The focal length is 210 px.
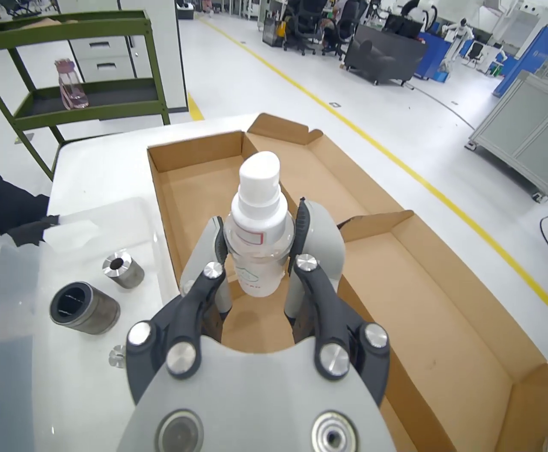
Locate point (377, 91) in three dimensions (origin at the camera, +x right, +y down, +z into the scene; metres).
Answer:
(1.452, -1.642, 2.575)

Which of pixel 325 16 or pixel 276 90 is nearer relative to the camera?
pixel 276 90

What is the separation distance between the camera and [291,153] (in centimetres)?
49.1

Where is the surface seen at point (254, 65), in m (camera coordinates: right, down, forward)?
(-0.175, -2.055, 2.699)

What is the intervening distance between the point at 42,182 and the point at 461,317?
1.981 meters

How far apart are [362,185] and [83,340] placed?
1.885ft

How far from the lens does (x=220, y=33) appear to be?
3.642m

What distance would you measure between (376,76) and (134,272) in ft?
11.411

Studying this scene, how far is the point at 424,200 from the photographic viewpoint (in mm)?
1357

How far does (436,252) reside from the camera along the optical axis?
0.362m

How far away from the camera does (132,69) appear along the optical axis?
4.801ft

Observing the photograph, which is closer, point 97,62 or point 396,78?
point 97,62

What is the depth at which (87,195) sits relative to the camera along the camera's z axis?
40.8 cm

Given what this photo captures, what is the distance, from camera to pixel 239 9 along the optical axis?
4355 millimetres

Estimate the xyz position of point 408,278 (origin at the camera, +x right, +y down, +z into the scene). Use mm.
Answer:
(232, 101, 324)

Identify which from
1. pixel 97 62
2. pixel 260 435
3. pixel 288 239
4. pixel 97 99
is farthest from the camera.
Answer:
pixel 97 62

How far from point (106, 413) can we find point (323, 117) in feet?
7.344

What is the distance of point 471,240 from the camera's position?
118.6 centimetres

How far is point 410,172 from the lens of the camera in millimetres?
1540

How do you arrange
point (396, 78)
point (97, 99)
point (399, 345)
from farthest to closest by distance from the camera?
point (396, 78) → point (97, 99) → point (399, 345)

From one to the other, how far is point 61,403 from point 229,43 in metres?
4.314

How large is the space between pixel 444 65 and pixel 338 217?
4.847 m
